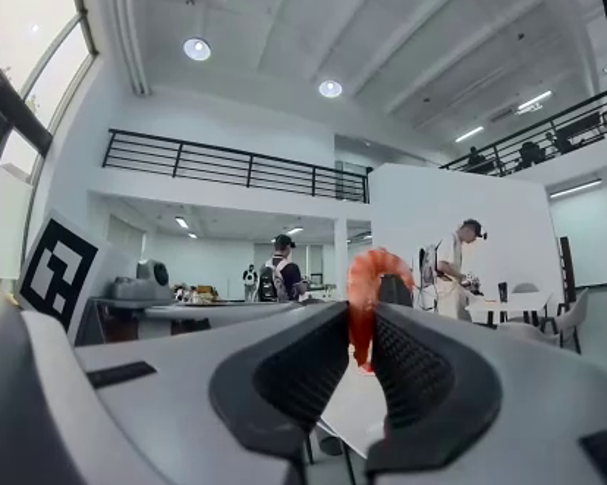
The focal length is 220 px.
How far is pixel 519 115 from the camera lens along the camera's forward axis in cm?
407.3

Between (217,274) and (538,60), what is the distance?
13.384 m

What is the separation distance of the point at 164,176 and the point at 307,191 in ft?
10.382

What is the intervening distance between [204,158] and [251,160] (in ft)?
3.407

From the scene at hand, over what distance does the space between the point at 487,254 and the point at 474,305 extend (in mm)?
1403

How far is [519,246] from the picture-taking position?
2.113 metres

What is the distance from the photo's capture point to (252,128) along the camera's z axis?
5082 mm

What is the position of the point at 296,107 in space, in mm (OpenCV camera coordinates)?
(-331, -3572, 5339)

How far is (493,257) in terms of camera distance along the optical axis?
8.139 ft

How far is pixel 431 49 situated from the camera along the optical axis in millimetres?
3464

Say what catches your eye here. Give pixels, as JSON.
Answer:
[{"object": "shrimp", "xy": [371, 282]}]

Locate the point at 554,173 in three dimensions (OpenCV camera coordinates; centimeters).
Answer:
(444.4, -104.6, 219.8)

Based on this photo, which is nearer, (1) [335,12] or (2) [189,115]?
(1) [335,12]

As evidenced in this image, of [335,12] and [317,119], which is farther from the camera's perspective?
[317,119]

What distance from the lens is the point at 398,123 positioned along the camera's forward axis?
6.258 m

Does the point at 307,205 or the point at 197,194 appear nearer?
the point at 197,194

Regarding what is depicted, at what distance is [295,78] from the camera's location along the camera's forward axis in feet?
16.711

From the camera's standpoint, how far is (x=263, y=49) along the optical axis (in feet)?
13.562
